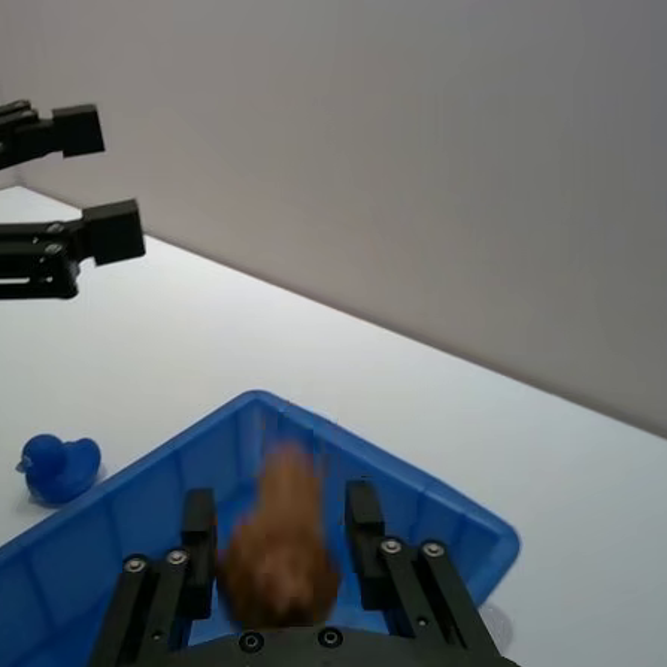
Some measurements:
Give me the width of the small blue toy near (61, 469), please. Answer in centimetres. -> 4.9 centimetres
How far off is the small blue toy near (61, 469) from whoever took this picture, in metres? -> 0.375 metres
